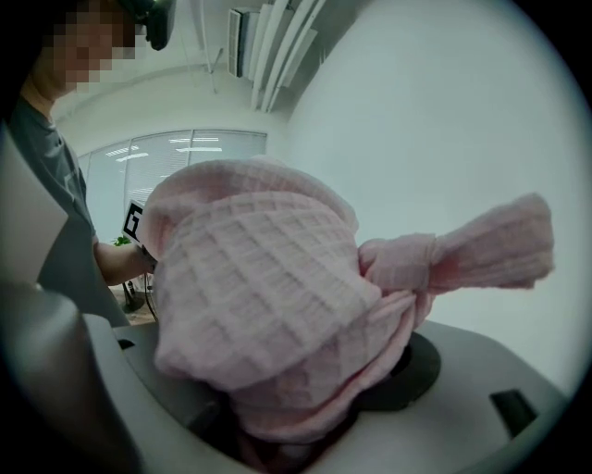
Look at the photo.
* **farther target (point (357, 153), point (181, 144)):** point (181, 144)
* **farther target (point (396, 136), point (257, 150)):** point (257, 150)
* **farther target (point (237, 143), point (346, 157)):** point (237, 143)
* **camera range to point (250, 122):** 1.58 metres
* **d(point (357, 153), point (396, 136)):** 0.21 metres
